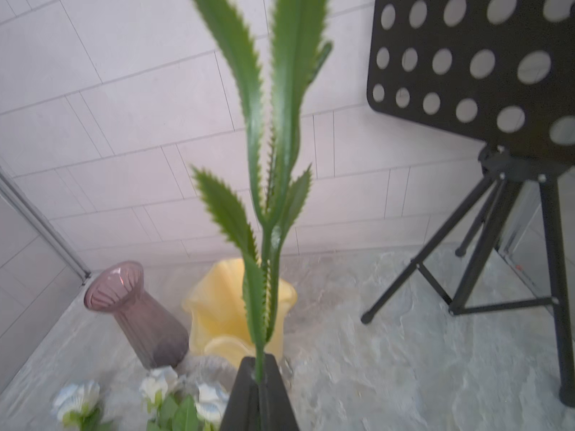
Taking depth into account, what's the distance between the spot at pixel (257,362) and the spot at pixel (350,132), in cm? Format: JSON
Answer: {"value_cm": 47.8}
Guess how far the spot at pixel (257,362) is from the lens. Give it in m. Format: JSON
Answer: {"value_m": 0.082}
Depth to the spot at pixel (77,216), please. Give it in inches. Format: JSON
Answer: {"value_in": 25.1}
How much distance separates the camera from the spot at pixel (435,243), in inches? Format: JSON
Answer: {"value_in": 15.1}
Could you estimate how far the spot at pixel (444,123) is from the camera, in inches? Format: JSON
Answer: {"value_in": 13.1}
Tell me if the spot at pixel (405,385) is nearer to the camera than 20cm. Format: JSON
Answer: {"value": false}
